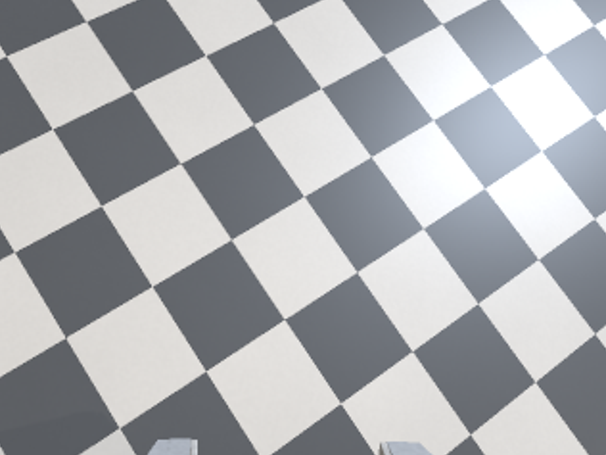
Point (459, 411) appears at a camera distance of 137 millimetres.
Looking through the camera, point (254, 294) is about 132 millimetres away.
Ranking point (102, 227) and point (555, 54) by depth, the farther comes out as point (555, 54).
